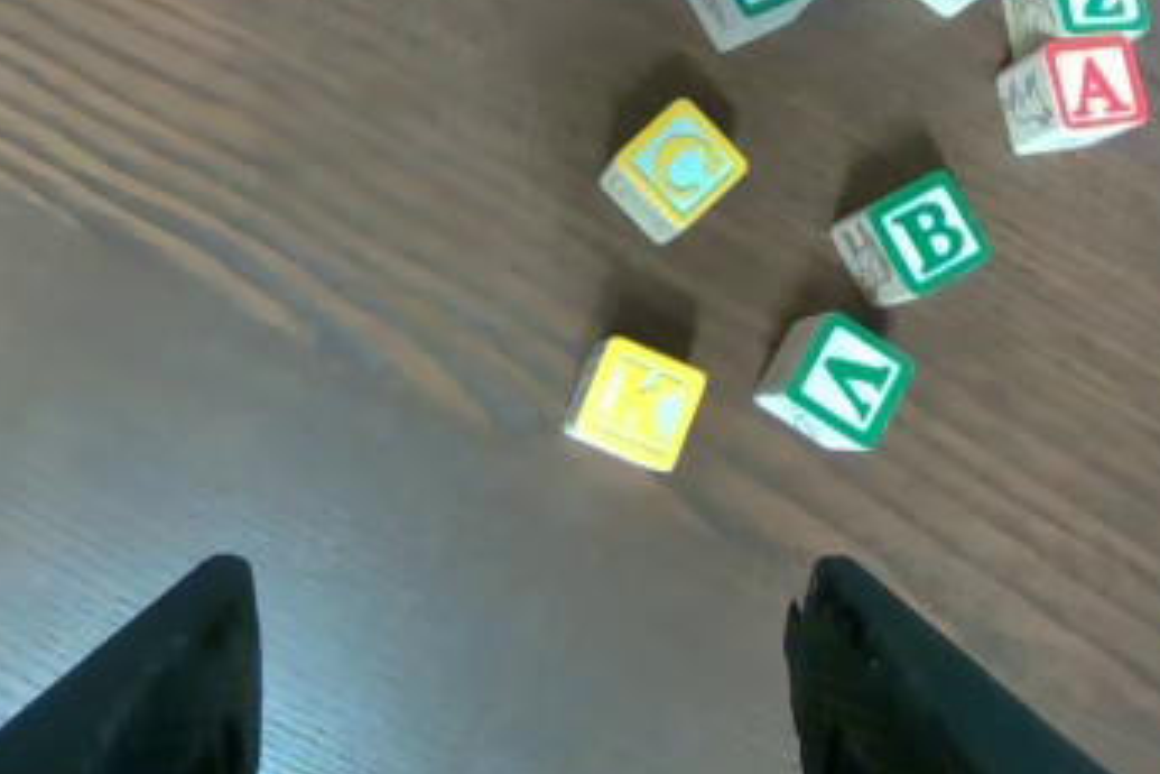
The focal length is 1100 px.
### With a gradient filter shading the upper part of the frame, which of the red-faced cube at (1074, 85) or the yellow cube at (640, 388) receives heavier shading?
the red-faced cube

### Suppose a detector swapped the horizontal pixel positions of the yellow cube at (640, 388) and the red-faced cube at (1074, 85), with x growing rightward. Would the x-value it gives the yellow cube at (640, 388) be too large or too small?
too large

